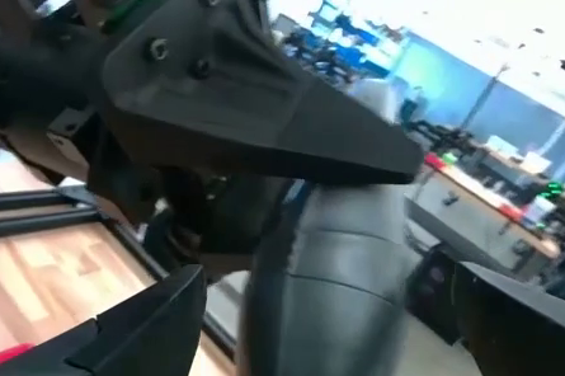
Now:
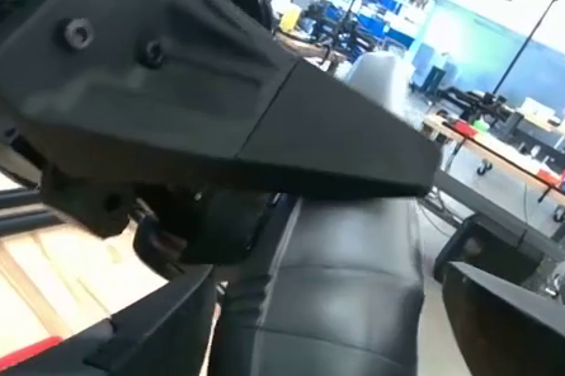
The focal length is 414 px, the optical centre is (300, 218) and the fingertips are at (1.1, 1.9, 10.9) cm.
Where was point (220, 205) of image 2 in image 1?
[229, 204]
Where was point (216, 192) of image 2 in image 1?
[226, 193]
